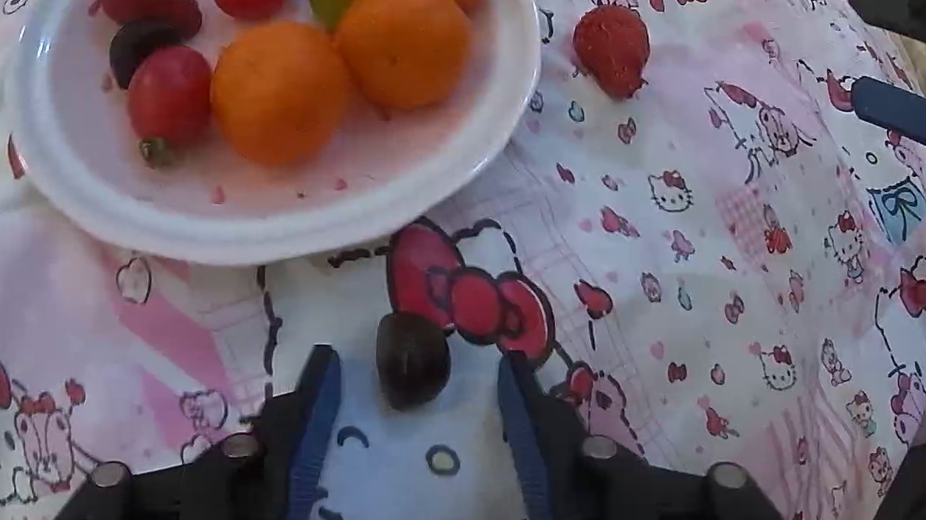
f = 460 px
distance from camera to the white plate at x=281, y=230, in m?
Close to 0.114 m.
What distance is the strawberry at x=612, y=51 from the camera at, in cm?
Looks like 14.8 cm.
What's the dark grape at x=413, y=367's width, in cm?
Looks like 1.9 cm.
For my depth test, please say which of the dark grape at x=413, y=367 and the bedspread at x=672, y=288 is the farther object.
That would be the bedspread.
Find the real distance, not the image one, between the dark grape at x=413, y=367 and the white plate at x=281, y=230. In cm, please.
Close to 4.9 cm.
